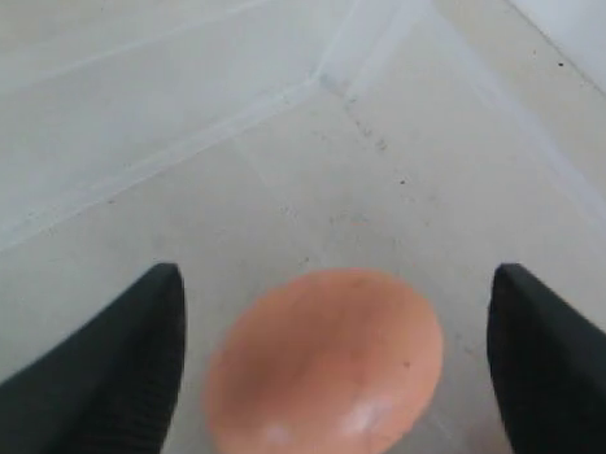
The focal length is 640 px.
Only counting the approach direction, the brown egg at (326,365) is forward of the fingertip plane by 0.012 m.
